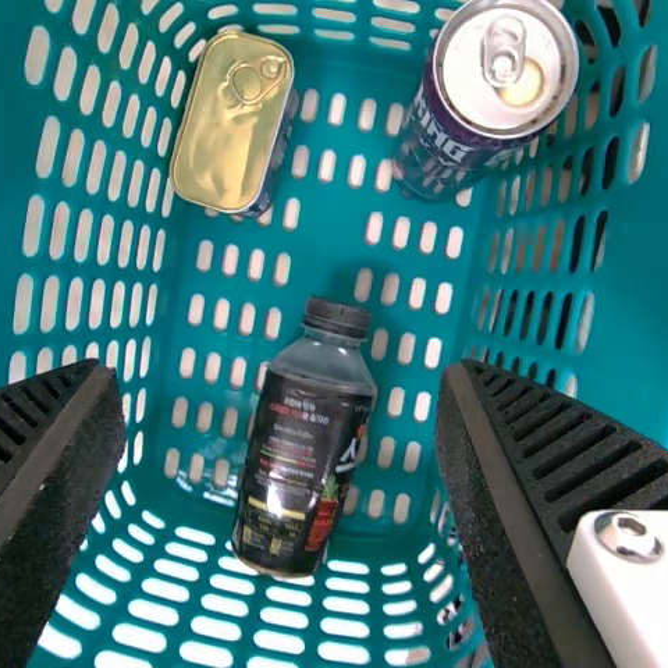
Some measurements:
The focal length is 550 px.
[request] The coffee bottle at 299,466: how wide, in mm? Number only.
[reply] 63
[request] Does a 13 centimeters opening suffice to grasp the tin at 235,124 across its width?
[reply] Yes.
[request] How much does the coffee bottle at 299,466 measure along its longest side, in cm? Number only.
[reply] 16.2
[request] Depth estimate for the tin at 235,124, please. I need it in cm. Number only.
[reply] 31.1
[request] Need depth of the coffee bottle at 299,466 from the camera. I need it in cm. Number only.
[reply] 30.3
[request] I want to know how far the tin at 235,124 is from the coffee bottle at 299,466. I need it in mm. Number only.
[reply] 198
